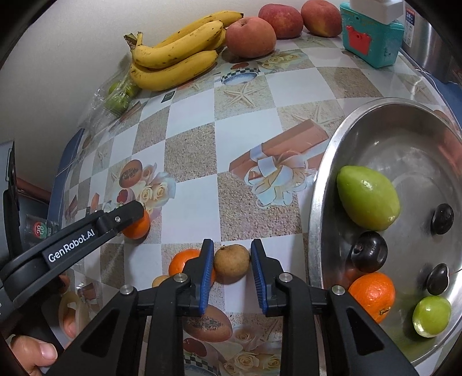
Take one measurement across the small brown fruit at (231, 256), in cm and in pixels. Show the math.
Real size ≈ 2.5 cm
Edges: (231, 244), (231, 278)
Apparent size = 278 − 244 = 34 px
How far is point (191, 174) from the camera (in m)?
0.18
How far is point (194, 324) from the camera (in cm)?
13.4
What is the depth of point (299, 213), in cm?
13.1
